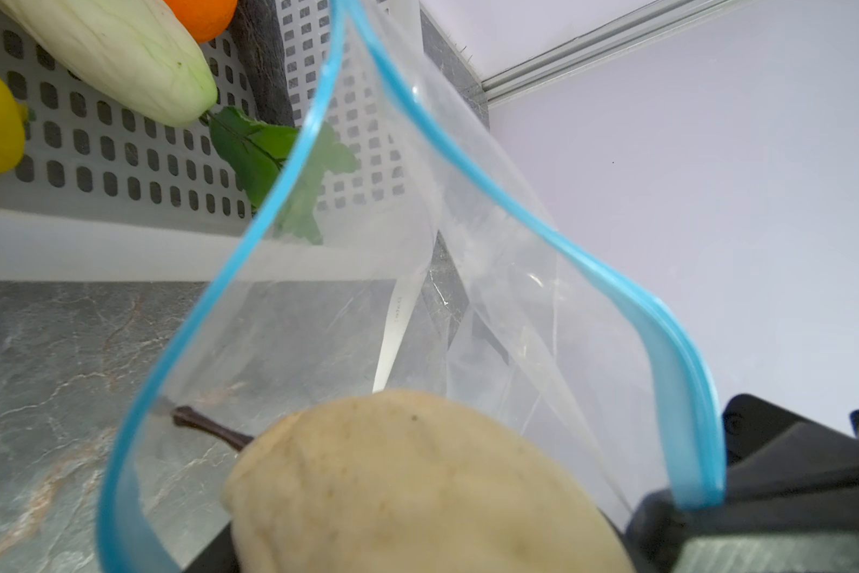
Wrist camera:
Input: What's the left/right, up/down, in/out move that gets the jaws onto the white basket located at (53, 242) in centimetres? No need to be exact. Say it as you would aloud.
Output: Left eight centimetres, up six centimetres, forward two centimetres.
